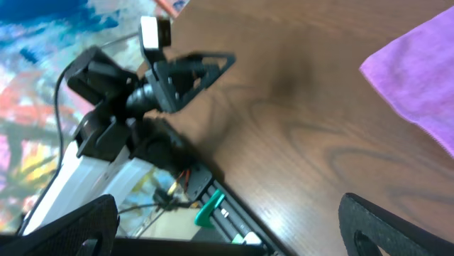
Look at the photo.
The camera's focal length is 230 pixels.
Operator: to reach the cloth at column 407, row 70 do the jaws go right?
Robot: yes
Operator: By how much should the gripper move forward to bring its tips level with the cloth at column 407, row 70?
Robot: 293 millimeters
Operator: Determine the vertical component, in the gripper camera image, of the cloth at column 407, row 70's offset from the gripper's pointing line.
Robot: up: 3 millimeters
